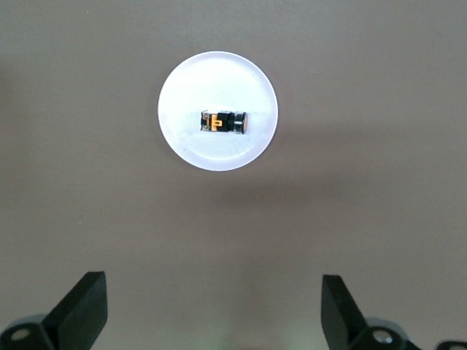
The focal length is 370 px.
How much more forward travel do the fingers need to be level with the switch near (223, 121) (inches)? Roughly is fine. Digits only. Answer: 15
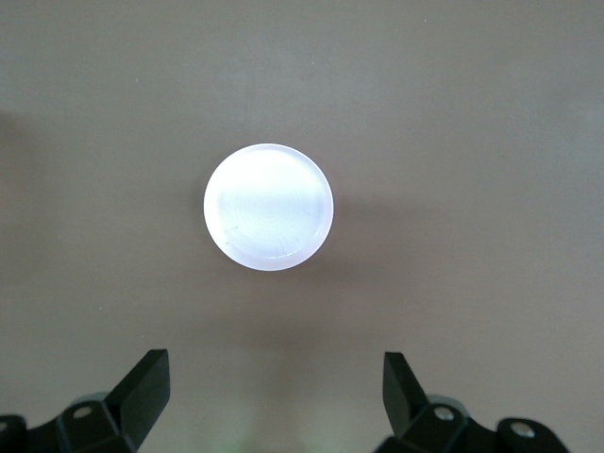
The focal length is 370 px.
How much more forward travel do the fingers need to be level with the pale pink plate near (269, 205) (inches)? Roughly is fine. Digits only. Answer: 15
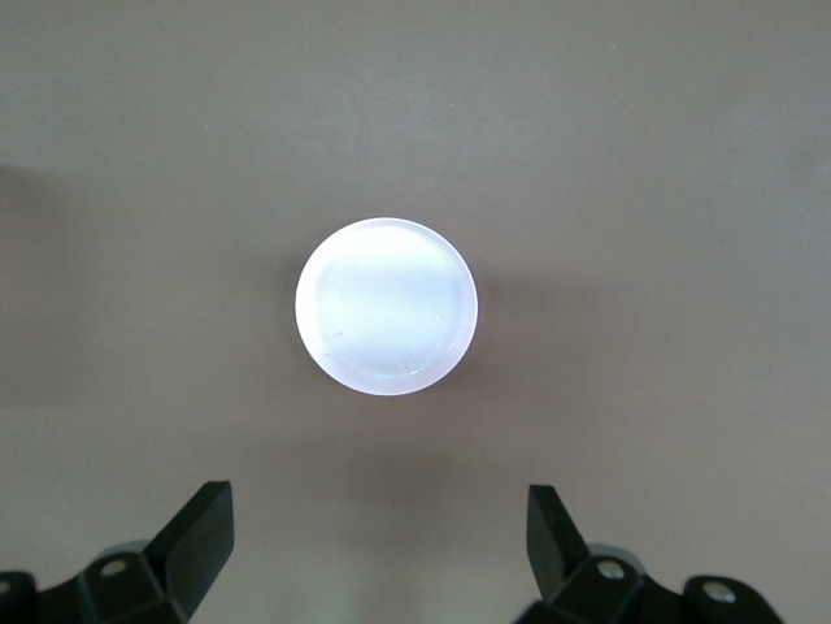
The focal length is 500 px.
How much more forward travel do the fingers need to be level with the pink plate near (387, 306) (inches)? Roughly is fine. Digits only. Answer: 14
